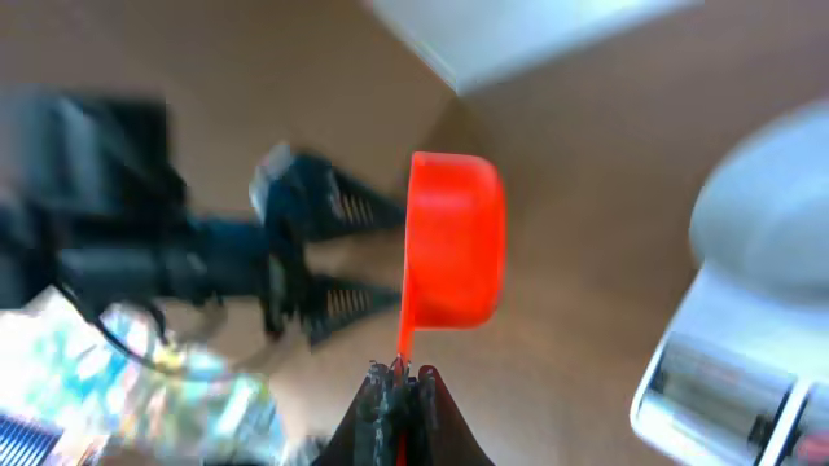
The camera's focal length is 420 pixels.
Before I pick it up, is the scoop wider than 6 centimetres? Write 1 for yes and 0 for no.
0
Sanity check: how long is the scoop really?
~4.8 centimetres.
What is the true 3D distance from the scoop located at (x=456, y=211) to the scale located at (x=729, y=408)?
~23.9 centimetres.
